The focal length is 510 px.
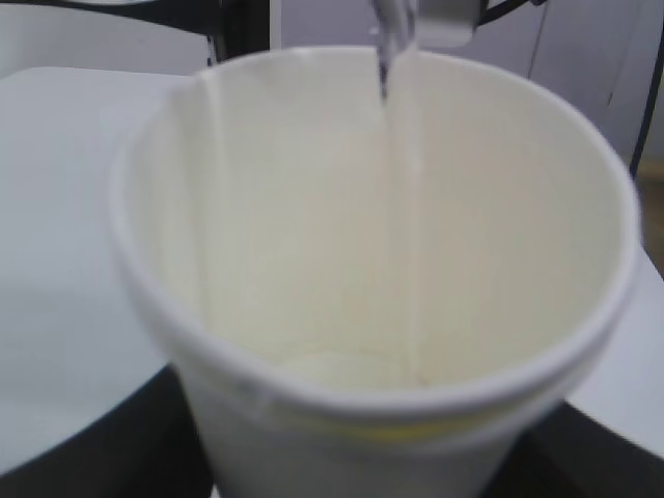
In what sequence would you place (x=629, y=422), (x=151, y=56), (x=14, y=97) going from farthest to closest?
(x=151, y=56) → (x=14, y=97) → (x=629, y=422)

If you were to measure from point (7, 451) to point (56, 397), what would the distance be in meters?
0.03

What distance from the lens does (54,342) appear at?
9.13 inches

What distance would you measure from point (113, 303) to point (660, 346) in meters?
0.26

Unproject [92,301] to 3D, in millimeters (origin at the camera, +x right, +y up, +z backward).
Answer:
(-118, -34, -255)

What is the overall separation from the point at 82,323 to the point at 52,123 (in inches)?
10.00

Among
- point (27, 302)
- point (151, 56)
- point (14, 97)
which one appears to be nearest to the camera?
point (27, 302)

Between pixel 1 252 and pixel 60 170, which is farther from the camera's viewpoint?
pixel 60 170

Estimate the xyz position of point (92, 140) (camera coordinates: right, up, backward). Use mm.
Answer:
(-188, 72, -403)

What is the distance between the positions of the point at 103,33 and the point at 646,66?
99.0 centimetres

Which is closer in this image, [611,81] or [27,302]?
[27,302]

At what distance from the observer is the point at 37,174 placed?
356 millimetres

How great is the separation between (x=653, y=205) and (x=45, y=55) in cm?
132.4

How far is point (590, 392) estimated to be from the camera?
21.9 cm

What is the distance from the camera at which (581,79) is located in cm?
104.0

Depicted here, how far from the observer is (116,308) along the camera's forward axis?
25.1 cm

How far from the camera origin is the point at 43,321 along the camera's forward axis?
0.24m

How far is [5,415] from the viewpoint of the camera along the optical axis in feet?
0.66

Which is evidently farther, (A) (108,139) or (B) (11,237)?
(A) (108,139)

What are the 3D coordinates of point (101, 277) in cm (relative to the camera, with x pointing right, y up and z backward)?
(-12.1, -2.4, -26.9)

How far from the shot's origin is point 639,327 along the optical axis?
252 mm

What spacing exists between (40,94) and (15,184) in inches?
6.89

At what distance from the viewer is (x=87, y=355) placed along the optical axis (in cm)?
22.6
